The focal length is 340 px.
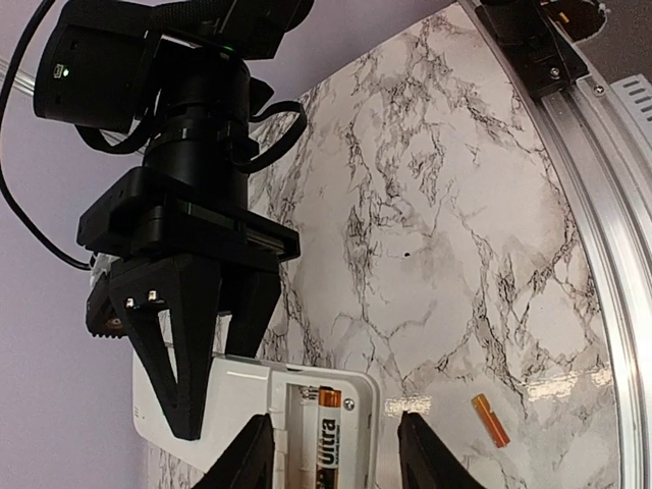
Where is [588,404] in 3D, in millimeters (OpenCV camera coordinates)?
(170, 102, 169)

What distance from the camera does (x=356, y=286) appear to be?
0.342m

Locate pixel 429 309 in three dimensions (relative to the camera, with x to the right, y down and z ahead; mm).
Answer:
(82, 48, 280)

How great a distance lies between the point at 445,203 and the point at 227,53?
226mm

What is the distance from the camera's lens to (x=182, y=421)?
123 mm

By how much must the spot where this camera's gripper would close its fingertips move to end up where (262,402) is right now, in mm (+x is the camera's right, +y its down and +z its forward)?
(-26, 0, 19)

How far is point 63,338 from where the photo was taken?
0.500 meters

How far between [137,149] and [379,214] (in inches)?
9.71

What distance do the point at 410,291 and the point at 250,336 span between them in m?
0.184

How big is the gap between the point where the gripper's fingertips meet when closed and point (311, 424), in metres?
0.014

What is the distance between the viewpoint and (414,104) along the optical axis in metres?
0.382

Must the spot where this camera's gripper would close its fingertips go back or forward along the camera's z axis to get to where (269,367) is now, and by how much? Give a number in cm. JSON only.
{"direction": "forward", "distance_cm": 2.3}

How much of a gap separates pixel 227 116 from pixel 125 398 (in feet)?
2.106

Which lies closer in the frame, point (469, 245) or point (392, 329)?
point (469, 245)

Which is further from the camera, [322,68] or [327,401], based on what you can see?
[322,68]

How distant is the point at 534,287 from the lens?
0.742 ft

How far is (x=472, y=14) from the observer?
0.370m

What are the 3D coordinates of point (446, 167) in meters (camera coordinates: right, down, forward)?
(0.112, -0.083, 0.319)

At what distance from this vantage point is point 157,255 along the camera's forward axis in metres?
0.119

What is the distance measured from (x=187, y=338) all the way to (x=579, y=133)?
32.0 cm

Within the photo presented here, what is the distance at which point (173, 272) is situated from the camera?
11.6 centimetres

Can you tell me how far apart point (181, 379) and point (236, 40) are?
157 mm

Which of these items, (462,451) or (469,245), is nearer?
(462,451)

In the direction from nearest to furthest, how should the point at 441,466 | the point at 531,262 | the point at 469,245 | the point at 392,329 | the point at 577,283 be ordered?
the point at 441,466 < the point at 577,283 < the point at 531,262 < the point at 469,245 < the point at 392,329

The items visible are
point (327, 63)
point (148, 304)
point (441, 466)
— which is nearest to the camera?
point (441, 466)

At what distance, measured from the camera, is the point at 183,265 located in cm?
11.6

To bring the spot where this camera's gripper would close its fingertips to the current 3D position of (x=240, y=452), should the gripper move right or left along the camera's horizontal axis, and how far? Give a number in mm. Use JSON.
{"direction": "left", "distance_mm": 23}
